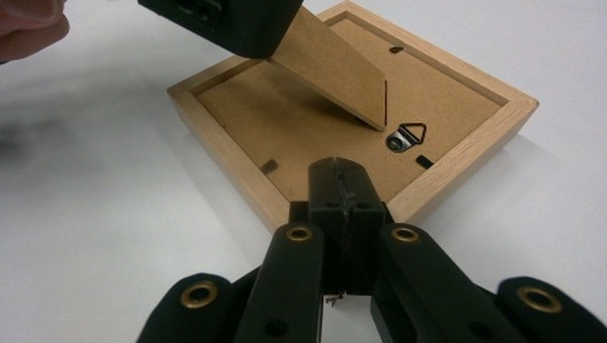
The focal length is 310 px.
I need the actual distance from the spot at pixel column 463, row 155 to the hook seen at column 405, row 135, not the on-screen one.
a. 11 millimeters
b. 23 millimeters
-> b
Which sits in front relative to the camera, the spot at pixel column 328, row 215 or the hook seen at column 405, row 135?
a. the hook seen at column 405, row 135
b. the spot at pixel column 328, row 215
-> b
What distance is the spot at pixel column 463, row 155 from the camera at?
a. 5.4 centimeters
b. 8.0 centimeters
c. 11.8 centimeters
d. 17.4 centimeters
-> c
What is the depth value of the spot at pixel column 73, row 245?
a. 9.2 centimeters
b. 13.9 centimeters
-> b
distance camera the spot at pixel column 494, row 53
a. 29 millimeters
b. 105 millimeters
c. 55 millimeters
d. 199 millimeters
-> d
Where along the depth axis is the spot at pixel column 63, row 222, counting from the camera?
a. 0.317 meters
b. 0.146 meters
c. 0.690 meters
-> b
